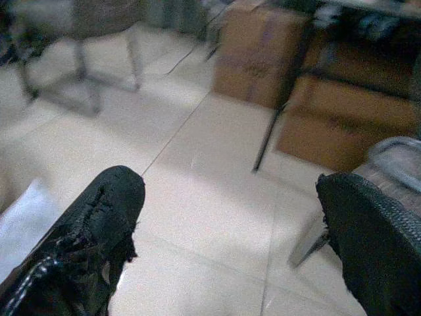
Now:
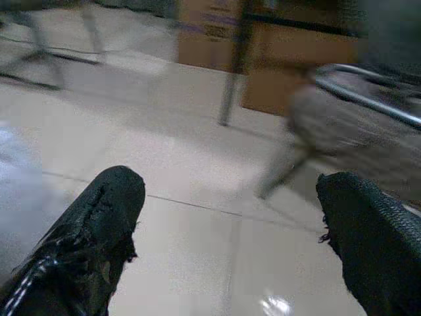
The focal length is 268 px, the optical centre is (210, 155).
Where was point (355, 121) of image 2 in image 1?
out of view
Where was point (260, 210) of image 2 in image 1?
[291, 282]
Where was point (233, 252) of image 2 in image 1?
out of view
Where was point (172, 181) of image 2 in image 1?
[198, 232]
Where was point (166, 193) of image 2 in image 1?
[190, 247]
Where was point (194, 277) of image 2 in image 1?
out of view
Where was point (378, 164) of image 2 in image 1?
out of view
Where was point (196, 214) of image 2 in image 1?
[221, 277]
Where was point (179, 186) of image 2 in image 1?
[206, 240]
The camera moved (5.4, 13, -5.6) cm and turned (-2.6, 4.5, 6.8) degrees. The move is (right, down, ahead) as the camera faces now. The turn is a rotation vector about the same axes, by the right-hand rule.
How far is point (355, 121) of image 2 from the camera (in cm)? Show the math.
In image 1: out of view, so can't triangulate
Estimated depth ≈ 58.8 cm
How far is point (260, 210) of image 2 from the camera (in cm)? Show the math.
In image 1: (291, 282)
Lens distortion: small
With the camera's turn undone = (291, 282) rotated by (2.6, -4.5, -6.8) degrees = (280, 256)
Shift in y = 256 − 210 = 46 px
Pixels from centre = 256 − 155 = 101 px
Depth = (focal length × move down − pixels from centre × move ahead) / shift = (268 × 13 − 101 × (-5.6)) / 46 = (3484 − (-565.6)) / 46 = 4049.6 / 46 = 88.0 cm
